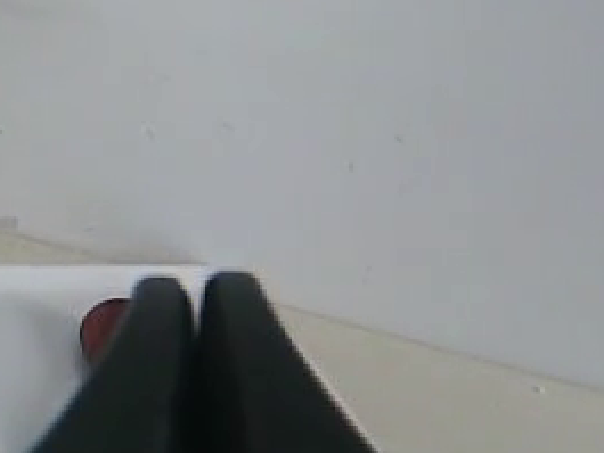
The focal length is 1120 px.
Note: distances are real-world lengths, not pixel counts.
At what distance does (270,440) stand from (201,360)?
0.048 feet

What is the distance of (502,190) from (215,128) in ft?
0.57

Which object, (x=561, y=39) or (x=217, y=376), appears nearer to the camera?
(x=217, y=376)

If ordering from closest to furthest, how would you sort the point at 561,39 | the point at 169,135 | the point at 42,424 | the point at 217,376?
1. the point at 217,376
2. the point at 42,424
3. the point at 561,39
4. the point at 169,135

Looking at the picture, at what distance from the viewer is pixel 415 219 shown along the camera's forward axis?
0.69 m

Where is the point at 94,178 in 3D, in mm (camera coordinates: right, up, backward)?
(-131, 29, -709)

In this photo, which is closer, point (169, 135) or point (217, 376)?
point (217, 376)

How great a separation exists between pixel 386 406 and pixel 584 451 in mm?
109

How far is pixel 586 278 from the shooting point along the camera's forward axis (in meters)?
0.70

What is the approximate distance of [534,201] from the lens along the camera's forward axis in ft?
2.23

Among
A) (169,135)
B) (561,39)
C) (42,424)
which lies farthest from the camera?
(169,135)

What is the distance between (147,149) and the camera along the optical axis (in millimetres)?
697

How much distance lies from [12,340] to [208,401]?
533mm

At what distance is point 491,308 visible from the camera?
712mm

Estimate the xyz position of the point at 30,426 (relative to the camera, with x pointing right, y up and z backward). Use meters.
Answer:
(-0.129, -0.094, -0.545)

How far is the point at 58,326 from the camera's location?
0.63m

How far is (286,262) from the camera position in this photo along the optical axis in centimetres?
71.7

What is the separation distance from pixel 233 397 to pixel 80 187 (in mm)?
632

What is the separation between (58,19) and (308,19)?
0.15m

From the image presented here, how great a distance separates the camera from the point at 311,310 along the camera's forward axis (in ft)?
2.39

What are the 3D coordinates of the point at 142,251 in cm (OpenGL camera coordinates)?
(-10.2, -1.6, -72.6)

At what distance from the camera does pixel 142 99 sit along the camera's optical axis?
0.68 metres

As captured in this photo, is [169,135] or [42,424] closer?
[42,424]
